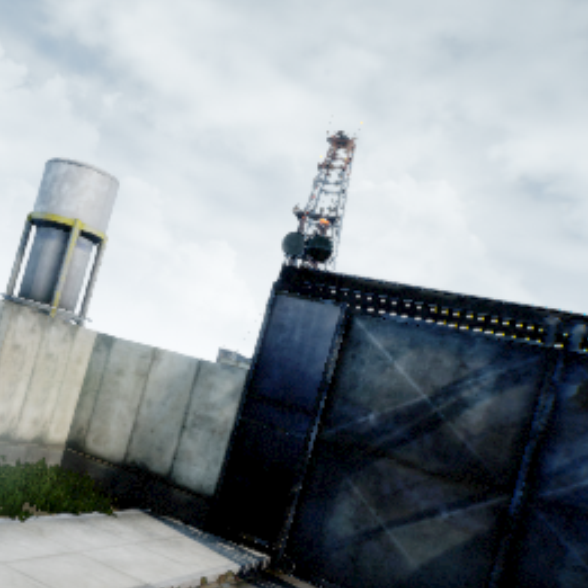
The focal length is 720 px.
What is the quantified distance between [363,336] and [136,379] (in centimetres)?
530

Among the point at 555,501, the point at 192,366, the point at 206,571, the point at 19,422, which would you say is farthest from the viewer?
the point at 192,366

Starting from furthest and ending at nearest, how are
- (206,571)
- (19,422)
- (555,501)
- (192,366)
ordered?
1. (192,366)
2. (19,422)
3. (555,501)
4. (206,571)

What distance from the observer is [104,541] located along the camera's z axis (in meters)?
11.6

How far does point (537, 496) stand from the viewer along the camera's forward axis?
14035 mm

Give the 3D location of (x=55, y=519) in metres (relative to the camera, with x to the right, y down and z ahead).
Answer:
(-4.23, 4.04, 12.02)

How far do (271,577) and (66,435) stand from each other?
20.3ft

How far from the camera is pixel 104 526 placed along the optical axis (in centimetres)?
1276

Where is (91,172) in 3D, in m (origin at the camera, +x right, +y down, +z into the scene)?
(-10.57, -6.26, 36.58)

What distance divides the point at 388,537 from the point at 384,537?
0.27 feet

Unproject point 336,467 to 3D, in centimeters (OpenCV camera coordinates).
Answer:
(77, 358, 1505)

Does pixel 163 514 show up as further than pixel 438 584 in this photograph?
Yes

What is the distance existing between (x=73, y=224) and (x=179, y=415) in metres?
22.6

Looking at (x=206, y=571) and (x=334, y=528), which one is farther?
(x=334, y=528)

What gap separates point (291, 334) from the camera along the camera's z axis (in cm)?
1587

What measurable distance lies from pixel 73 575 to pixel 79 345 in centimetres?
815

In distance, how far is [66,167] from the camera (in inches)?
1430

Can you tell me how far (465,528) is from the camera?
558 inches

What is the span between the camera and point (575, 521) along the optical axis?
1378 cm

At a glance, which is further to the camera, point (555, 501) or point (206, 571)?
point (555, 501)

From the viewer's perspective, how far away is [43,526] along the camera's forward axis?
37.1 feet

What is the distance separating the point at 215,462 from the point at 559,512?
21.4 ft

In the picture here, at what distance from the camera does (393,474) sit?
14.7 m
